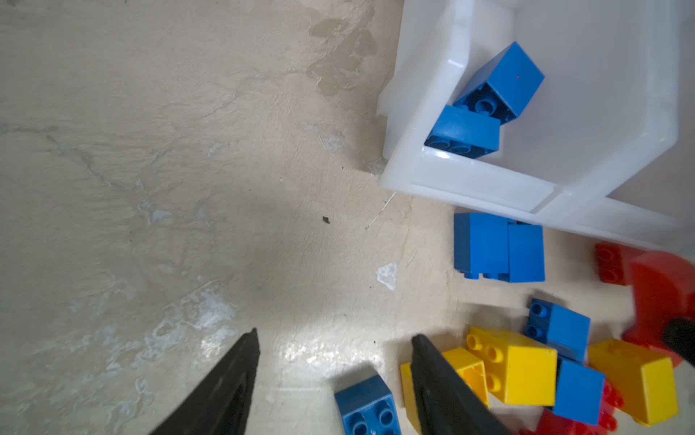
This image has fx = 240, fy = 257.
If I stand where the camera is, which way do I move my hand to go from the yellow brick near [519, 361] to the blue lego near [365, 401], left or right? -> left
Which vertical line of a 3x3 composition grid lies farther from the blue brick near [498, 92]: right or left? -> left
On a slide of this picture viewed from its printed side, which way from the blue brick near [498, 92] is the blue lego near [365, 401], left or right? -> left
In a selfie-style mirrored version of this photo, is the yellow brick near [519, 361] on the right side? -> no
